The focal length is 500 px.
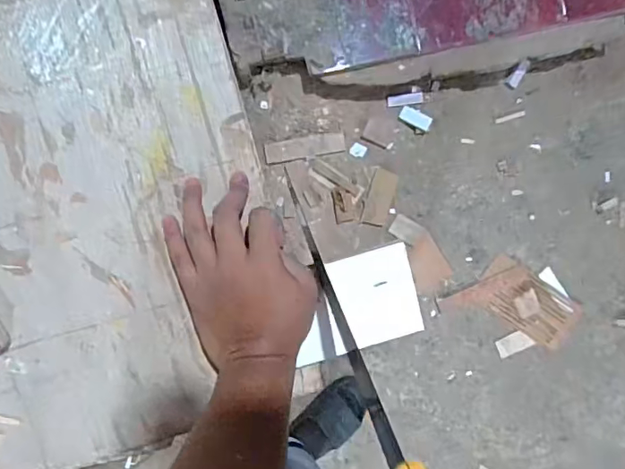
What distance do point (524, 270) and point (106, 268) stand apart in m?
1.00

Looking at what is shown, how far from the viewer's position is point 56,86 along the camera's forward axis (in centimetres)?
40.5

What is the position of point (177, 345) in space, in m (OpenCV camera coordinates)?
(-0.116, 0.096, 0.435)

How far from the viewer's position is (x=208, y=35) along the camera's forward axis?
409 mm

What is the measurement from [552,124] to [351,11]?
0.53 m

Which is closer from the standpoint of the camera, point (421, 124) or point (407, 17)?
point (407, 17)

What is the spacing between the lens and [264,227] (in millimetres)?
377

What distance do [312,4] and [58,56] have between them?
0.69m

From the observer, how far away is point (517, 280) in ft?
3.83

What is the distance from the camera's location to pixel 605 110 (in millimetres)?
1146

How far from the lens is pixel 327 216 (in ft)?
3.71

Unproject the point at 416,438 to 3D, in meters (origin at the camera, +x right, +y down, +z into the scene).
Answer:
(0.247, 0.482, 1.180)

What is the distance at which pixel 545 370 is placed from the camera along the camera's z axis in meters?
1.19

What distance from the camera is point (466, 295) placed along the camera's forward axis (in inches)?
46.30

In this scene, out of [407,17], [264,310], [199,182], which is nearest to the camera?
[264,310]

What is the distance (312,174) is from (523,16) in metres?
0.54

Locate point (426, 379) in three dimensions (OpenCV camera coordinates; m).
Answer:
(0.271, 0.344, 1.185)

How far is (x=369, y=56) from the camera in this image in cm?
101.0

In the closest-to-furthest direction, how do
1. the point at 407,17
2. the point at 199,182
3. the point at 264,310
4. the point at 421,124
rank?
the point at 264,310 < the point at 199,182 < the point at 407,17 < the point at 421,124

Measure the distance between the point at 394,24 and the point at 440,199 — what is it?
15.36 inches

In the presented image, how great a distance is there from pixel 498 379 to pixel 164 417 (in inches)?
38.02

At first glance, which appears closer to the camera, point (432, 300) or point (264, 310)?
point (264, 310)
